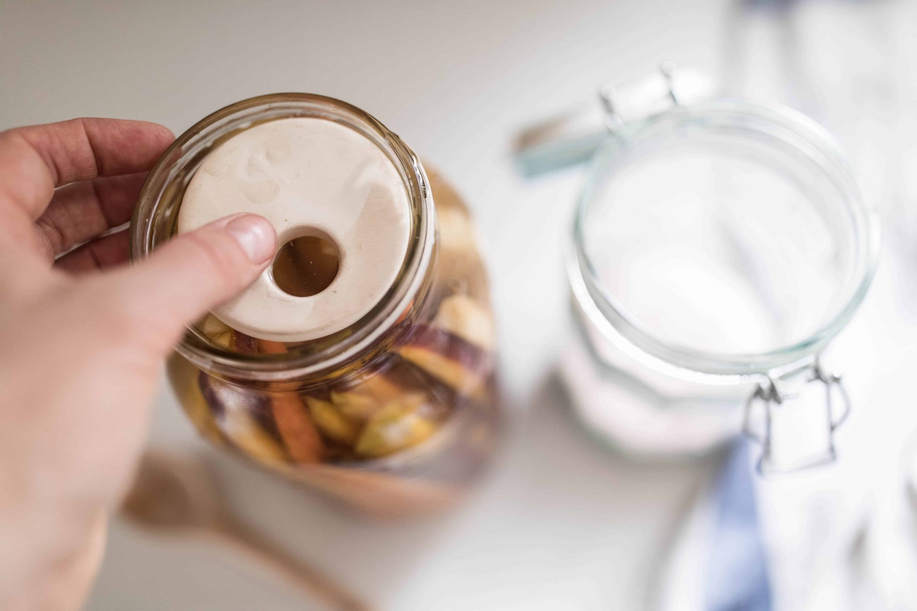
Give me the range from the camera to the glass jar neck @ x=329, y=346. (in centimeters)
I'd say 25.6cm.

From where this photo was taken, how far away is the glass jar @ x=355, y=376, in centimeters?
Roughly 27.6cm.

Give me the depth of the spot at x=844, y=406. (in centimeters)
The camera is 40.4cm from the spot at x=844, y=406.

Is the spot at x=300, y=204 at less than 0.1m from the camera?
No

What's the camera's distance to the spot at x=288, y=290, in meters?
Around 0.271m.

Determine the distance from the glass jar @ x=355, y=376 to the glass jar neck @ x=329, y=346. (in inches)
It comes to 0.9in.

